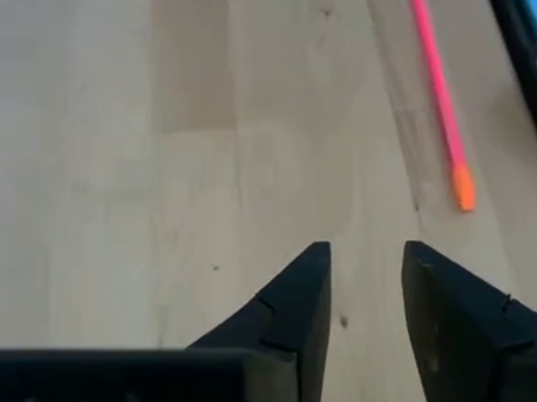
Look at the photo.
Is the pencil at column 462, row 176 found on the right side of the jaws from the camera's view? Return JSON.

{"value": true}

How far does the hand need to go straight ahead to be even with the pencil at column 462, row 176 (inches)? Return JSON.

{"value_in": 5.7}

